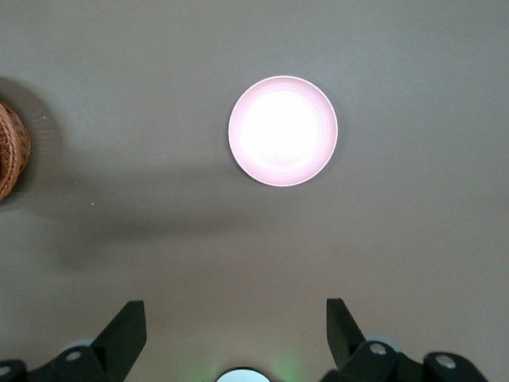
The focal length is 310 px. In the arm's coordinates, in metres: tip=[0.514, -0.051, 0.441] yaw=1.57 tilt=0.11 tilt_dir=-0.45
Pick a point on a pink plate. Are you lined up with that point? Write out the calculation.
Pink plate: pixel (283, 122)
Spot straight below the gripper: (258, 176)
Gap right in the picture: about 0.046 m
Gap up in the picture: about 0.097 m
Picture right, in the arm's axes = (cos(yaw), sin(yaw)) = (cos(1.57), sin(1.57)) = (0.001, 1.000)
Picture up, in the arm's axes = (-sin(yaw), cos(yaw)) = (-1.000, 0.001)
Move = gap right * picture right + gap up * picture up = 0.046 * (0.001, 1.000) + 0.097 * (-1.000, 0.001) = (-0.097, 0.046) m
Target = tip + move = (0.514, -0.051) + (-0.097, 0.046) = (0.417, -0.005) m
Distance to move = sqrt((-0.097)^2 + 0.046^2) = 0.107 m
Lined up (within 0.02 m)? 0.107 >= 0.02, so no
